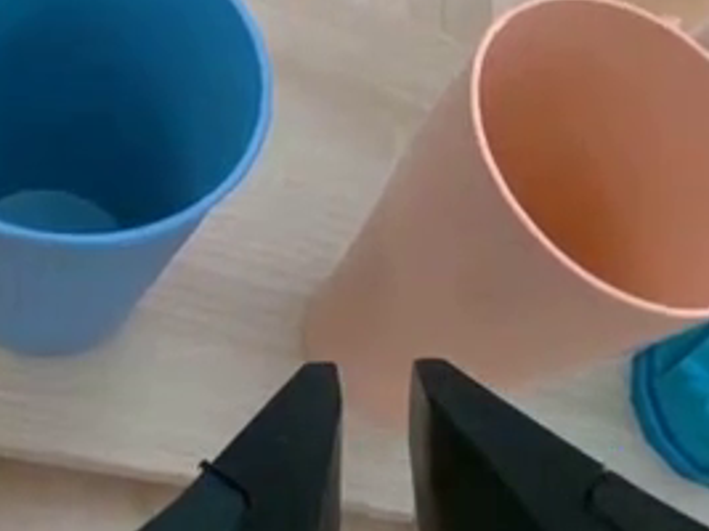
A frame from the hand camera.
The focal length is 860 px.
How distant is the surface at 673,65 from the surface at 229,465?

6.5 in.

depth of the surface at 442,503

3.5 in.

How far is the surface at 70,131 from where the picture was taken?

9.4 in.

In this photo, does the surface at 535,367 lie less than 3 in from the point the shot was taken from? Yes or no?

No.

how far away is the surface at 513,370 from the camera in this shot

8.0 in.

The surface at 229,465 and the surface at 19,290: which is further from the camera?

The surface at 19,290.

